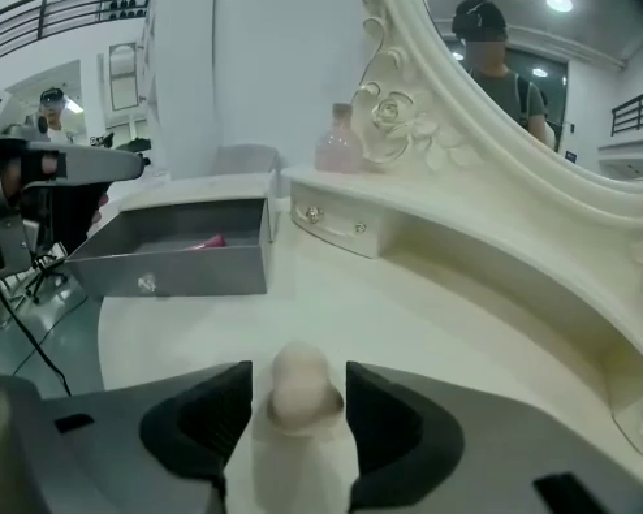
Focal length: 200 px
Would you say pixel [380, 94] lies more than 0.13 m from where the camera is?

yes

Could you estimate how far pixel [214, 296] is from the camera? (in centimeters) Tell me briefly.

Pixel [214, 296] has a depth from the camera of 17.5 cm.

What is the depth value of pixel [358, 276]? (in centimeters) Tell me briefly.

Pixel [358, 276] is at a depth of 22.5 cm.

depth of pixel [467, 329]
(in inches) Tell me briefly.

The camera is separated from pixel [467, 329] by 6.6 in.

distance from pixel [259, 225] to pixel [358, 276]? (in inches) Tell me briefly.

Between pixel [259, 225] and pixel [358, 276], the distance is 6.3 in.

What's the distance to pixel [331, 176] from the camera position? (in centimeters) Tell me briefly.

Measured from the camera, pixel [331, 176] is 27.2 cm away.

